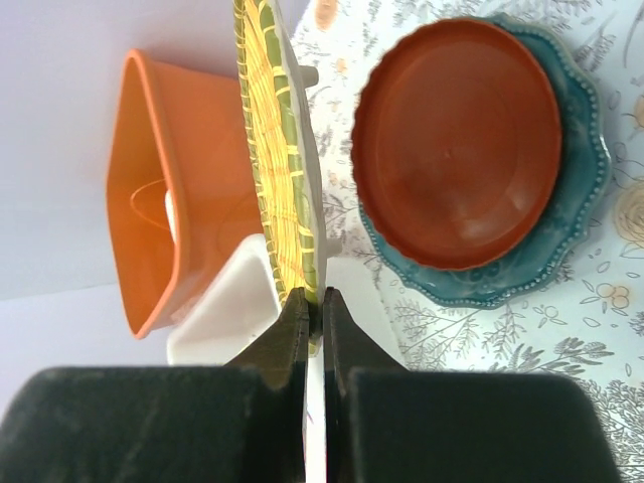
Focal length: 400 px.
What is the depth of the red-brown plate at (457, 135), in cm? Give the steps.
Actual size ≈ 16.8 cm
Opposite edges: (456, 19), (456, 269)
Apparent size = 269 - 19 = 250 px
Depth = focal length × actual size / apparent size = 400 × 16.8 / 250 = 26.9 cm
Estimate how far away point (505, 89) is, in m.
0.250
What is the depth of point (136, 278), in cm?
66.5
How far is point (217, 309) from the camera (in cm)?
45.8
